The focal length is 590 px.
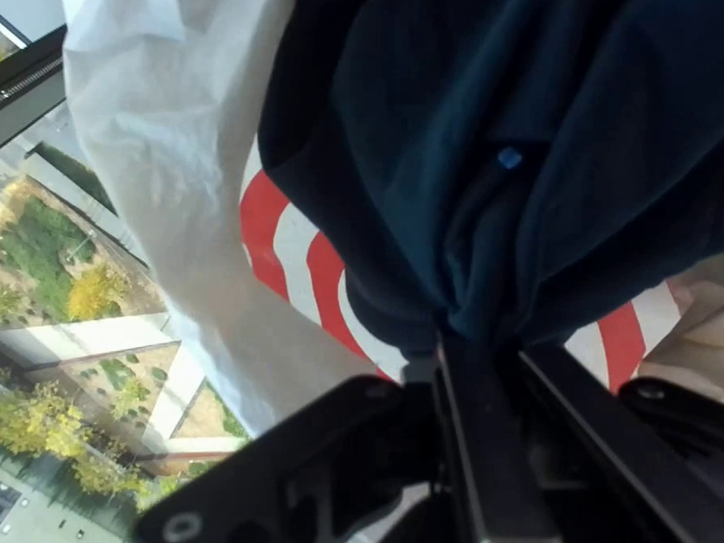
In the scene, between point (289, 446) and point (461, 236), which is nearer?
point (289, 446)

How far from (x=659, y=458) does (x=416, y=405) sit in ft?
0.15

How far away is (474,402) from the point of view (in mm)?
110

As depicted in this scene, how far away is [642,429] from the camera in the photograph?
3.95 inches

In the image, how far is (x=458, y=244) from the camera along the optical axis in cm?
14.4

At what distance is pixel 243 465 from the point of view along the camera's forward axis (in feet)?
0.31

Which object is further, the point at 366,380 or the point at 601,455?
the point at 366,380

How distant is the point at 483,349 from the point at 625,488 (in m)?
0.05

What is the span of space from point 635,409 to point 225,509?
82 mm

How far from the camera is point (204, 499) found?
0.285 feet

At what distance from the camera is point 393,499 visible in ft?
0.40

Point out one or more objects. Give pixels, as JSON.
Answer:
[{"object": "dark cloth", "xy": [532, 137]}]

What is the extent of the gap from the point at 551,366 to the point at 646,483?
1.71 inches

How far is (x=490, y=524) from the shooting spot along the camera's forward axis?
7.4 cm

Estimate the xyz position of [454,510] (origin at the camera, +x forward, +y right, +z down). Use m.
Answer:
(0.088, 0.014, 0.036)

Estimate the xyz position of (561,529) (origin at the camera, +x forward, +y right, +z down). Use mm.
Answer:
(83, 28, 37)

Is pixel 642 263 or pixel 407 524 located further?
pixel 642 263

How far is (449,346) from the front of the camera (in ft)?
0.47
